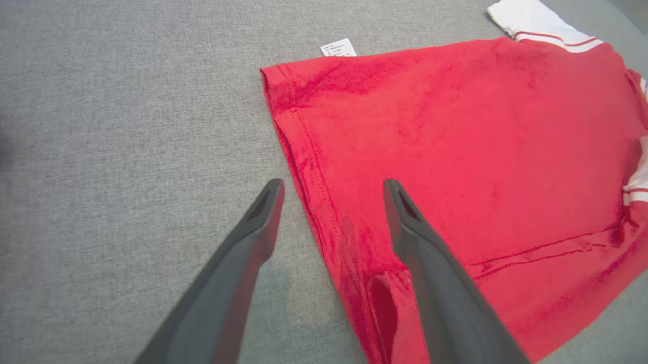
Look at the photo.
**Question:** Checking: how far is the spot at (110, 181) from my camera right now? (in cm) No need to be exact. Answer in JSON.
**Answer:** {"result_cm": 14}

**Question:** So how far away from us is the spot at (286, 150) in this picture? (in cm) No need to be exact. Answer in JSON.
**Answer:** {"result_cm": 17}

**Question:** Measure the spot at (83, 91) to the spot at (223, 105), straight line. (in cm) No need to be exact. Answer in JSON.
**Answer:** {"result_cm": 9}

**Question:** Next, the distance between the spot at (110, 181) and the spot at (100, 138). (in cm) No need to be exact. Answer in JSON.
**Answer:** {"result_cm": 3}

